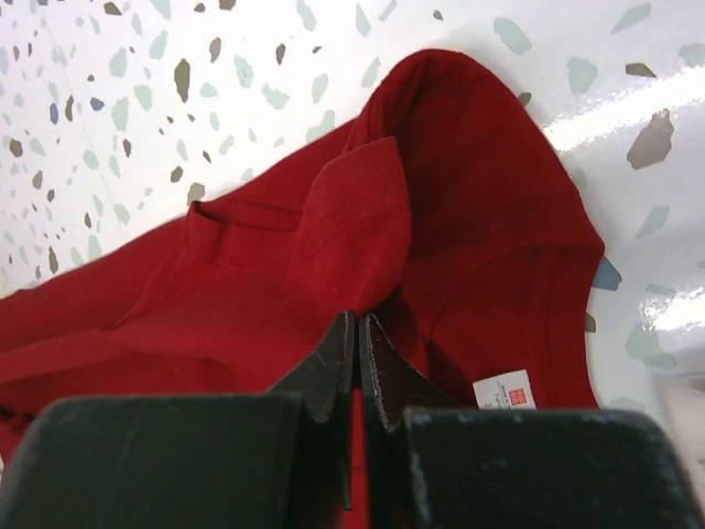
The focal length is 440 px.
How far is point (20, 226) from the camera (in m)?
0.397
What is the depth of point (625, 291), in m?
0.179
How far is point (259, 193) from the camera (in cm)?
25.1
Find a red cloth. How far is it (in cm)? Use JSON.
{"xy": [434, 209], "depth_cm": 20.4}
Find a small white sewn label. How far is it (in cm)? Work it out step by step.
Position in the image: (505, 391)
Edges: (477, 399), (530, 388)
Apparent size = √((530 - 477)² + (399 - 388)²) = 54 px
Actual size ≈ 2.5 cm
Distance from the camera = focal length · actual size / apparent size = 440 · 2.5 / 54 = 20.4 cm
